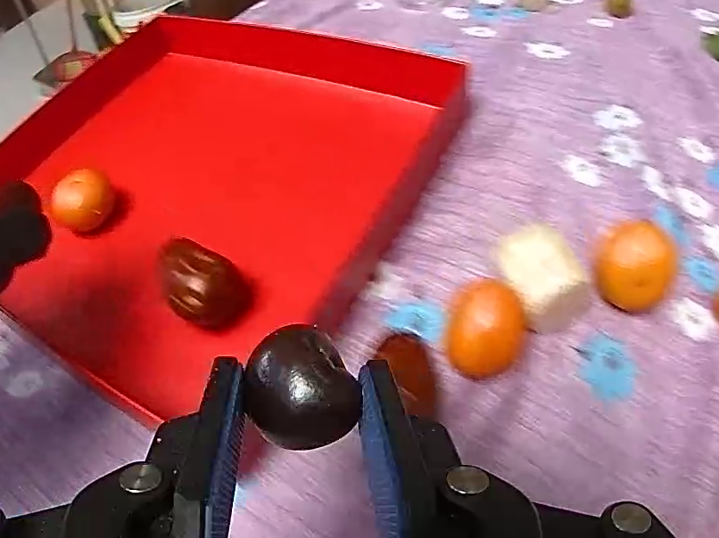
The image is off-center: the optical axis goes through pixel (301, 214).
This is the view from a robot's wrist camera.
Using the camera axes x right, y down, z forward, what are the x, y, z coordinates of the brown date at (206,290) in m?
[-0.035, 0.023, 0.211]

